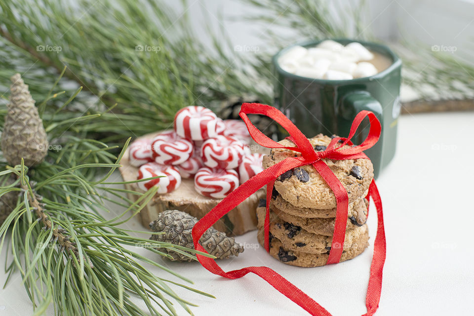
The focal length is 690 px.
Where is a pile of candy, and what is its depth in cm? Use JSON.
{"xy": [197, 154], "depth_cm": 44.4}
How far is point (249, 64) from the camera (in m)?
0.537
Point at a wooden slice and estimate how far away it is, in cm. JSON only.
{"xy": [193, 202], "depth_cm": 41.7}
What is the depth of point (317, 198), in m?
0.374
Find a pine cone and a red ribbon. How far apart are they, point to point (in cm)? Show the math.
Pine cone: pixel (184, 236), depth ≈ 39.1 cm
Red ribbon: pixel (332, 183), depth ≈ 37.6 cm
Offset in the image plane ≈ 8.8 cm
Depth offset = 39.1 - 37.6 = 1.5 cm
Total distance = sqrt(offset in the image plane^2 + depth offset^2) = sqrt(8.8^2 + 1.5^2) = 8.9 cm
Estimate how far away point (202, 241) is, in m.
0.392
